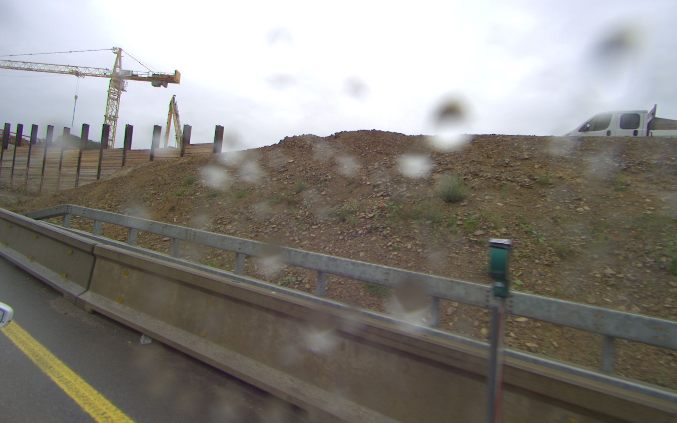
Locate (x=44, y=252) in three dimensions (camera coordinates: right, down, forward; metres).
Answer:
(-4.64, 0.48, 5.48)

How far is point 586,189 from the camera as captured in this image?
852cm

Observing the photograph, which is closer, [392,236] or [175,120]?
[392,236]

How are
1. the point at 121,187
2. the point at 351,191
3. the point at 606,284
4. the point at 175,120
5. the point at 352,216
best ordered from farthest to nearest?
the point at 175,120, the point at 121,187, the point at 351,191, the point at 352,216, the point at 606,284

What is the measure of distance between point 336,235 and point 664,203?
721 cm

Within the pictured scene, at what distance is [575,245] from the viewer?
21.8 feet

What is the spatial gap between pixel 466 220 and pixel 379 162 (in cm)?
462

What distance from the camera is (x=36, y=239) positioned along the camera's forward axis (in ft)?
19.0

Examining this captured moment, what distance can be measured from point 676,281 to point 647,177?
426 centimetres

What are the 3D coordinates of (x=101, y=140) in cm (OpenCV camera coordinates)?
(-1853, -605, 2701)

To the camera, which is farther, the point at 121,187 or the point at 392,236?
the point at 121,187

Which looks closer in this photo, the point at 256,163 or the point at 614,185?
the point at 614,185

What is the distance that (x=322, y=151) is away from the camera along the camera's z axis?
13894 mm

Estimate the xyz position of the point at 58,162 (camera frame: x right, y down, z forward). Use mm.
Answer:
(-24500, -4892, 30227)

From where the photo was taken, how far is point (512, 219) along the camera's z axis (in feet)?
25.7

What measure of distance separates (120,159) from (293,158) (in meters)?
18.8

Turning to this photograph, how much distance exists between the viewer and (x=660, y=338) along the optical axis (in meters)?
5.46

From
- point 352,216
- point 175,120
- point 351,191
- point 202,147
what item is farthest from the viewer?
point 175,120

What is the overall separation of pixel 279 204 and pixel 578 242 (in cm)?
762

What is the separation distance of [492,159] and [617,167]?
3.02 metres

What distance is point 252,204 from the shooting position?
1093 cm

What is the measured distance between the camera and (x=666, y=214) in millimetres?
7207

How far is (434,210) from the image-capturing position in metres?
8.18
